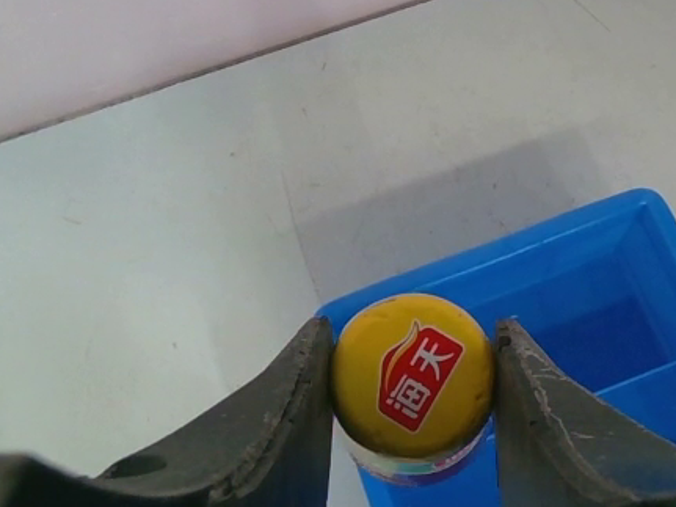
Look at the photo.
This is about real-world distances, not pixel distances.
### Please determine how far apart the point at (665, 308) and the point at (422, 54) are. Round it.
Around 25 cm.

### Please determine how far apart the point at (562, 446) and the point at (96, 63) are. Round it.
Around 47 cm.

### Please determine how far apart the point at (198, 107) and the point at (435, 217) are. Round it.
Around 19 cm.

### What's the camera depth reading for the point at (562, 446)? Round it.
Somewhere near 8 cm.

